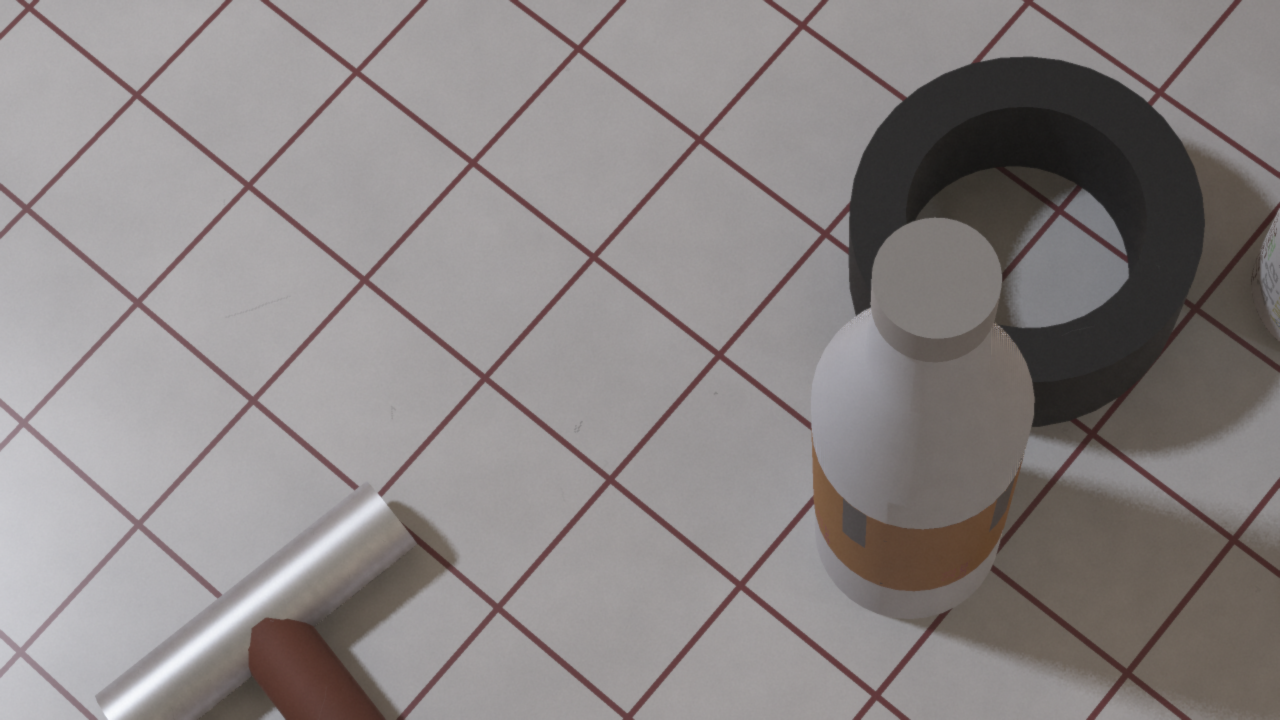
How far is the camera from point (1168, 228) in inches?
28.53

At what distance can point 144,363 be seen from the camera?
2.591ft

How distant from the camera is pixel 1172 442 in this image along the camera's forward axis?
0.752 metres

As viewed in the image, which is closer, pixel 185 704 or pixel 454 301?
pixel 185 704

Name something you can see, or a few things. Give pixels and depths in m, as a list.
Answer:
- bottle [919, 426]: 0.582 m

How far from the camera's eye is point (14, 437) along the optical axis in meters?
0.785

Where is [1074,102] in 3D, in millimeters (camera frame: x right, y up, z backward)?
(140, 83, -741)

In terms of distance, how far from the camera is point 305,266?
797 millimetres

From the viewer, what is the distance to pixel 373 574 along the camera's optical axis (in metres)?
0.743

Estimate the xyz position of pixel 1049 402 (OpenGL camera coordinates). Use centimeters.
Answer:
(13.1, -1.4, -73.2)

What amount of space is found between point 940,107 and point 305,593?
0.258 m

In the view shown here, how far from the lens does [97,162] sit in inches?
32.12

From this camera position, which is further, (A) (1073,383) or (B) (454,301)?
(B) (454,301)

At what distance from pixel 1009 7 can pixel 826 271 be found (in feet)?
0.387

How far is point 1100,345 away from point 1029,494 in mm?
62

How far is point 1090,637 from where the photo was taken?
0.733 meters

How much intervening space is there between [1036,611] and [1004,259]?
12.2 cm

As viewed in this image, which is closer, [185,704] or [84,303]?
[185,704]
